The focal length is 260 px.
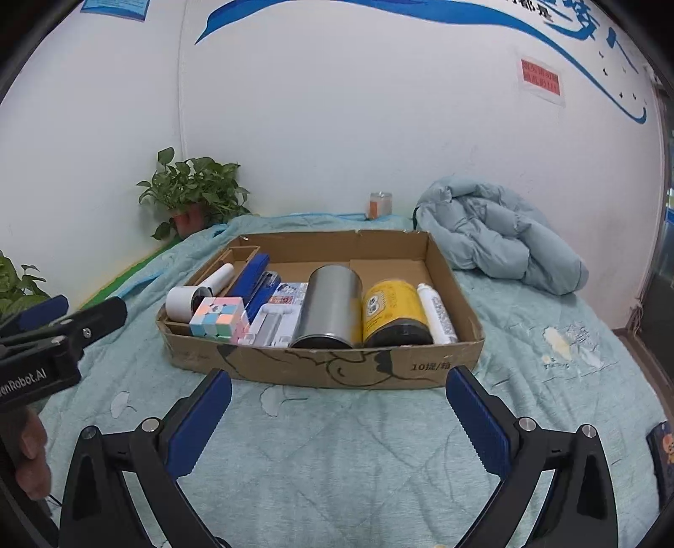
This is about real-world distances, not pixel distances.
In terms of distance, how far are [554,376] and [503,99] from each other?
105.5 centimetres

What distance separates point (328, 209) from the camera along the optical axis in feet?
3.349

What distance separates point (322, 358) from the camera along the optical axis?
270 millimetres

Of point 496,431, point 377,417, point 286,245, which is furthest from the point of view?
point 286,245

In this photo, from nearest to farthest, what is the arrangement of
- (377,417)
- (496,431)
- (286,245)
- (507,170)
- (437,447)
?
1. (496,431)
2. (437,447)
3. (377,417)
4. (286,245)
5. (507,170)

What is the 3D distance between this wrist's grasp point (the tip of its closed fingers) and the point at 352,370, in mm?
156

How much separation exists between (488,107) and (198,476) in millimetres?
1290

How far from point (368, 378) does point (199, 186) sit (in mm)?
950

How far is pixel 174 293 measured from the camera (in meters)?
0.321

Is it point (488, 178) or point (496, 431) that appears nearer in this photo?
point (496, 431)

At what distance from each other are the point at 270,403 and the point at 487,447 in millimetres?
263

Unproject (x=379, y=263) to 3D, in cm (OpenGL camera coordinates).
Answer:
(8.9, 6.7, -55.2)

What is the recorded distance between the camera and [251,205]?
1044 millimetres

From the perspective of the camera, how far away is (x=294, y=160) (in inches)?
36.76

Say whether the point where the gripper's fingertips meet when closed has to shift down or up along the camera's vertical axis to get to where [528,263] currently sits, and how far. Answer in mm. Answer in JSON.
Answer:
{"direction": "up", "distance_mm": 103}

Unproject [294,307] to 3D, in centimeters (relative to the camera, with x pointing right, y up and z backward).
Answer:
(-6.2, -1.8, -37.7)

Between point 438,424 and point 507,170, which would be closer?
point 438,424

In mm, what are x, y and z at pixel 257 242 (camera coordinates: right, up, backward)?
(-183, 120, -572)

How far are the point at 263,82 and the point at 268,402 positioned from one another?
112.2 centimetres

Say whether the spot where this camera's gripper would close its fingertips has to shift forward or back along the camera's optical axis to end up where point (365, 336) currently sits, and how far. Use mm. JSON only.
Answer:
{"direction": "forward", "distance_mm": 157}

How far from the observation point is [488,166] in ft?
2.749

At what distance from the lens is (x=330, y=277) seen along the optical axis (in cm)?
35.7

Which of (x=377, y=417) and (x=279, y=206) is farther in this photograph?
(x=279, y=206)

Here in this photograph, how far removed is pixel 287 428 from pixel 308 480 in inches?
2.63

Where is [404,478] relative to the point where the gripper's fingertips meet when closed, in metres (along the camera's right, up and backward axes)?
(0.061, -0.135, -0.066)

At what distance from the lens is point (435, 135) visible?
81.3 centimetres

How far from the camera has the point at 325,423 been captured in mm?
259
